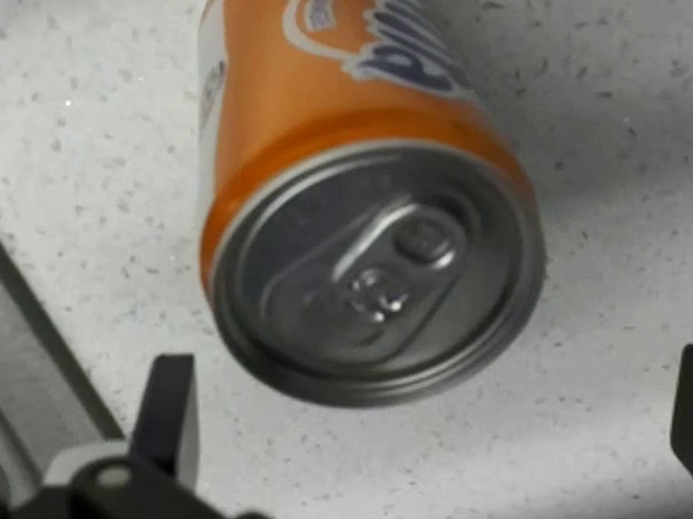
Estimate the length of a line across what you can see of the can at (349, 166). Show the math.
Physical span ≈ 5.1 cm
Edge pixels: (197, 256), (473, 94)
Span in the image = √((473 − 197)² + (256 − 94)²) = 320 px
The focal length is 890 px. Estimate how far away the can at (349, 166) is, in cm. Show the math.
Distance from the camera = focal length × physical span ÷ span in the image = 890 × 5.1 ÷ 320 = 14.2 cm
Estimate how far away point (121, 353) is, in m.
0.285
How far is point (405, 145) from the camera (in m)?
0.128
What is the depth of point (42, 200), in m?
0.248
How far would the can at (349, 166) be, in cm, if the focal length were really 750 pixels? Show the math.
Distance from the camera = focal length × physical span ÷ span in the image = 750 × 5.1 ÷ 320 = 12.0 cm
